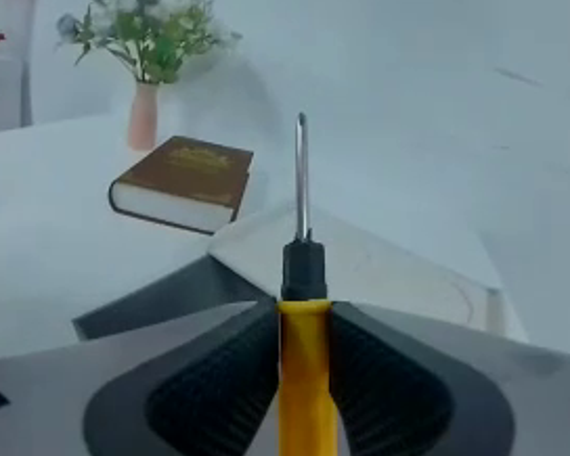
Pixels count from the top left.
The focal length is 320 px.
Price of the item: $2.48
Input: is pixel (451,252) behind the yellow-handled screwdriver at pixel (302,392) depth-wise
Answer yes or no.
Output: Yes.
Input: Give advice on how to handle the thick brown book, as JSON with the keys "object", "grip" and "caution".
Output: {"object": "thick brown book", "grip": "hold it firmly across the spine and both covers", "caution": "keep it closed so the covers do not swing open"}
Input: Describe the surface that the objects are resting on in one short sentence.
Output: The objects are resting on a plain white tabletop.
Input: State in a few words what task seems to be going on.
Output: Holding or moving a screwdriver
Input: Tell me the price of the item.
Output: $2.48
